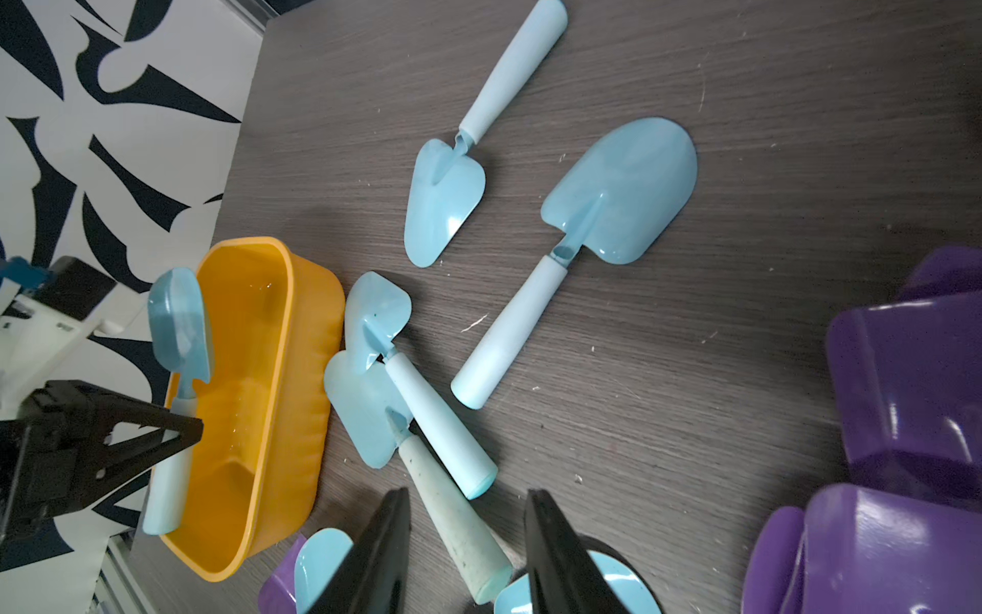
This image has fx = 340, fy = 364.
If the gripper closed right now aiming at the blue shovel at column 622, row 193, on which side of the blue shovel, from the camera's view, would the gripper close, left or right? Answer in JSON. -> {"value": "left"}
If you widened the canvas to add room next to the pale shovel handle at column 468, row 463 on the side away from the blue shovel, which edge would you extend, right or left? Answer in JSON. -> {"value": "left"}
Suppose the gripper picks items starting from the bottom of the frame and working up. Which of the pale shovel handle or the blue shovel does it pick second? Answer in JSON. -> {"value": "the blue shovel"}
